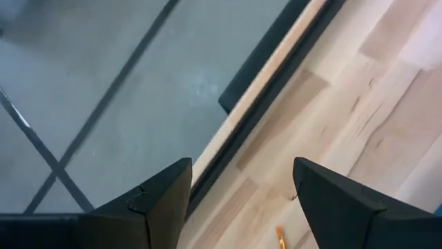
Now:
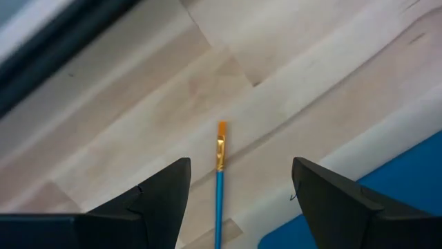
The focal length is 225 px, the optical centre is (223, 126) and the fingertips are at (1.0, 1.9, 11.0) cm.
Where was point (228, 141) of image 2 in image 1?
[286, 239]
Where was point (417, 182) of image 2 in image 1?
out of view
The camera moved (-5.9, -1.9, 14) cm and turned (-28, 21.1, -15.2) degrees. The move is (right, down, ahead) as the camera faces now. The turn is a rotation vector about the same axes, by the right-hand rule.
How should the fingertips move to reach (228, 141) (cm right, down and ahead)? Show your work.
Same point in image 1: (286, 239)
Lens distortion: small
Corrected for the turn = (286, 239) rotated by (28, -21.1, 15.2) degrees = (185, 120)
Parallax in x = 185 - 228 = -43 px
Pixels from centre = 185 - 223 = -38 px
Depth = (focal length * move right - pixels from centre * move ahead) / parallax = (225 * (-5.9) - (-38) * 14) / (-43) = (-1327.5 - (-532)) / (-43) = -795.5 / (-43) = 18.5 cm
Right of the camera = (x - centre x) * depth / focal length = (228 - 223) * 18.5 / 225 = 0.4 cm
Down from the camera = (y - centre y) * depth / focal length = (141 - 126) * 18.5 / 225 = 1.2 cm
Offset = (right, down, depth) - fingertips = (0.4, 1.2, 18.5) - (1.0, 1.9, 11.0) = (-0.6, -0.7, 7.5) cm
If I closed now, would that point be between the fingertips? no
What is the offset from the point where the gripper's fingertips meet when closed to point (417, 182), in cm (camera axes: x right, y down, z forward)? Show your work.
Same point in image 1: out of view, so can't triangulate
Depth by eye ~ 20.2 cm
Right of the camera ~ 17.7 cm
Down from the camera ~ 5.1 cm
Offset = (right, down, depth) - fingertips = (17.7, 5.1, 20.2) - (1.0, 1.9, 11.0) = (16.7, 3.2, 9.2) cm
If I closed now, would that point be between the fingertips? no
